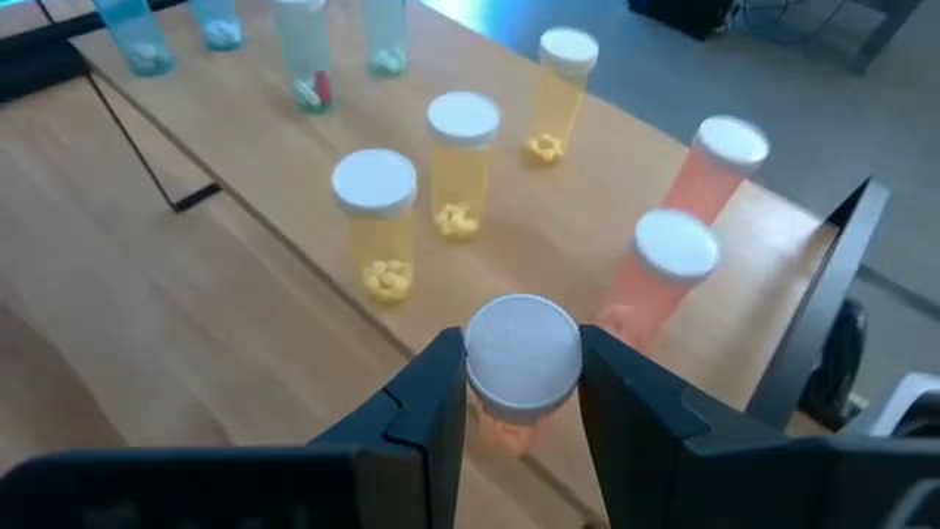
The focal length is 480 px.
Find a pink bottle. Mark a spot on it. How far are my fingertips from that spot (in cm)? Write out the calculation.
Where the fingertips would meet: pixel (524, 347), depth: about 10.9 cm
Pink bottle: pixel (670, 262), depth: about 14.3 cm
Forward = object depth - fingertip depth = 14.3 - 10.9 = 3.4 cm
Right of the fingertips: about 4.7 cm
Down from the fingertips: about -2.0 cm
Distance = sqrt(forward^2 + right^2 + down^2) = sqrt(3.4^2 + 4.7^2 + (-2.0)^2) = 6.1 cm
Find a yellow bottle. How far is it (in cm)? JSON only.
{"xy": [373, 175], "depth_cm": 15.1}
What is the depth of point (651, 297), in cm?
15.7
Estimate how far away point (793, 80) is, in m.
2.277
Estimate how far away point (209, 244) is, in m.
0.381
